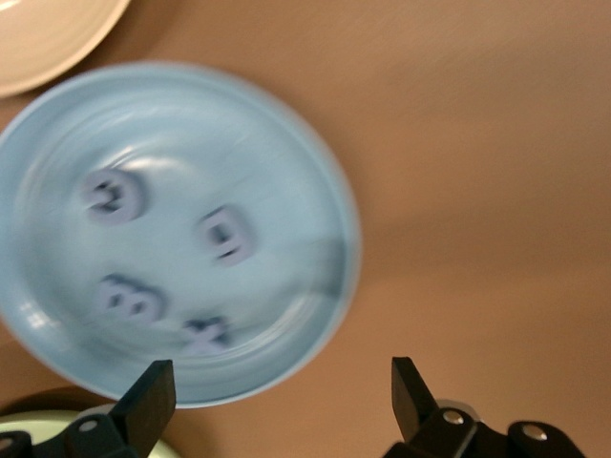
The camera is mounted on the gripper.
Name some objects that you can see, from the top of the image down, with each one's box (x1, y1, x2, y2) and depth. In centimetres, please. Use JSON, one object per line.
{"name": "beige plate", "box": [0, 0, 130, 97], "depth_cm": 17.6}
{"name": "blue plate", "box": [0, 64, 360, 407], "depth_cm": 21.5}
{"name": "beige plate", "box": [0, 410, 179, 458], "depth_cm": 23.8}

